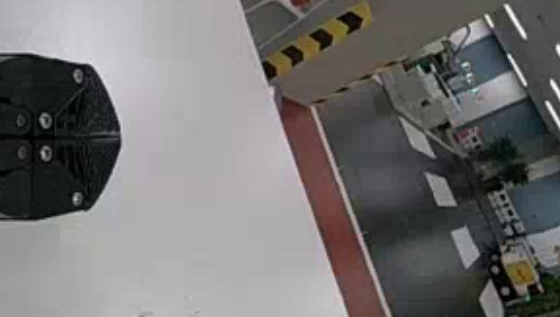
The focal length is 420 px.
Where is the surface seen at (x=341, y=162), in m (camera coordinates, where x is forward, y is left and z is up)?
(3.428, -0.486, -0.027)

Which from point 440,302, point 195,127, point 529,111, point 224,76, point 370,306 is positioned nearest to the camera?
point 195,127

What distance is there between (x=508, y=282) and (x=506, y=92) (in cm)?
703.7

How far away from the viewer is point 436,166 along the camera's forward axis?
8056 mm

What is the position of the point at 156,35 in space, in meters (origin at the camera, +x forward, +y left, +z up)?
(0.433, 0.130, 0.129)

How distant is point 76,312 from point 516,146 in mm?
14963

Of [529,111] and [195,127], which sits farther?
[529,111]

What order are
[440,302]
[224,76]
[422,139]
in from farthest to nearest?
[422,139] > [440,302] > [224,76]

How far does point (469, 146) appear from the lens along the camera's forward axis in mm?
13796

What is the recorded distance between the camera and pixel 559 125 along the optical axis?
10.79 m

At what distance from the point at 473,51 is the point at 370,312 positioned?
464.51 inches

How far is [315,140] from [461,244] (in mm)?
4707

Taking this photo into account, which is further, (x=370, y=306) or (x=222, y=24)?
(x=370, y=306)

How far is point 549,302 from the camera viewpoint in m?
7.32

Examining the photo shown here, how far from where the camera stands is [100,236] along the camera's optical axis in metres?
0.28

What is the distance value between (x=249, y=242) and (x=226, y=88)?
195mm

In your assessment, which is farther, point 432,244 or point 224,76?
point 432,244

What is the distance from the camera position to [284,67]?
8.167 ft

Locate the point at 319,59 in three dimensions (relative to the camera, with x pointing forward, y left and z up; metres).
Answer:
(2.527, -0.237, 0.599)

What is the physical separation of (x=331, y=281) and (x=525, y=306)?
8.31m

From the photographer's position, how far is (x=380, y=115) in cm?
558.3

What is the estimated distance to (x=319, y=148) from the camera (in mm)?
3135

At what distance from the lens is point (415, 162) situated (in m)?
6.30
